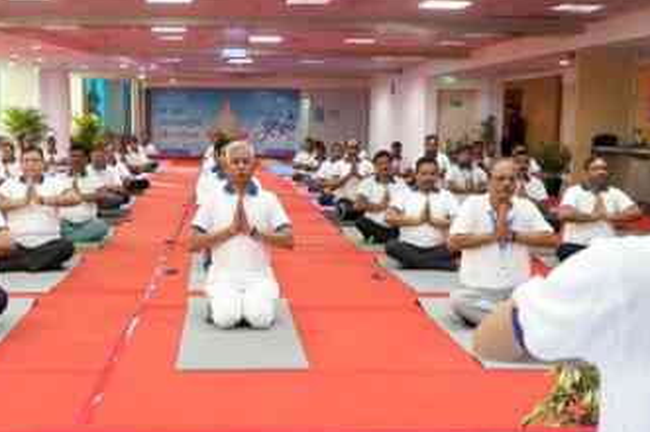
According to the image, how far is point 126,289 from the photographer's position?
27.5 feet

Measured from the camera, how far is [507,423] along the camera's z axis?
475cm

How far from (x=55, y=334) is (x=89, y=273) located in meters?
2.71

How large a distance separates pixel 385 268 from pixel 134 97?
1166 inches

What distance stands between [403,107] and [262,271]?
26780 millimetres

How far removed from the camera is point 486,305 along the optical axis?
272 inches

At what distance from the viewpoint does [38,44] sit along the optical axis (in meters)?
23.0

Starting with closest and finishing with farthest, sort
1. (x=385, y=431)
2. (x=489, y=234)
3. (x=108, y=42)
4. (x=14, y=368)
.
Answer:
(x=385, y=431) < (x=14, y=368) < (x=489, y=234) < (x=108, y=42)

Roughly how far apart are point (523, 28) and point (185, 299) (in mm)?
12277

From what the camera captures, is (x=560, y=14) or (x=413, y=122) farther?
(x=413, y=122)

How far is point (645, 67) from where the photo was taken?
23.5 meters

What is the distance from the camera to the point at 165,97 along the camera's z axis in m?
37.0

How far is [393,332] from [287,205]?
10.7 meters

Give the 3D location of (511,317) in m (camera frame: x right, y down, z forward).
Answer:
(0.40, 0.22, 2.23)

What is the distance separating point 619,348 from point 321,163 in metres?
18.6

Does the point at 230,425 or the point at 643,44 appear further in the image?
the point at 643,44

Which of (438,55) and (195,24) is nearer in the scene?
(195,24)

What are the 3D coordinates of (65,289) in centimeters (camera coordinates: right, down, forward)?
(-215, 61, 827)

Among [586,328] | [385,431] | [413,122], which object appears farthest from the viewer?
[413,122]

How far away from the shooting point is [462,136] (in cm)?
3165

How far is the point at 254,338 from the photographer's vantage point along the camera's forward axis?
6.45 m

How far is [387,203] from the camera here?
39.7 feet

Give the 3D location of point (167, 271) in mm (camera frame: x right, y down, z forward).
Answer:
(-1471, 523, 9423)
